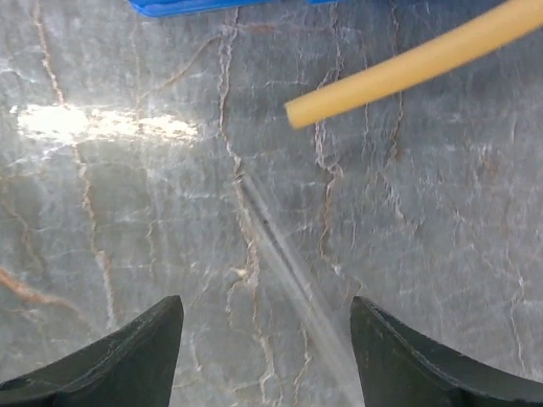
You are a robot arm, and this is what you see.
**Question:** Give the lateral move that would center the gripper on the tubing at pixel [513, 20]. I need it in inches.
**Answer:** Looks like 2.0 inches right.

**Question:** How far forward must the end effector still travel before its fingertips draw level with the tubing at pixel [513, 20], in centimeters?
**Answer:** Roughly 0.6 centimeters ahead of the tips.

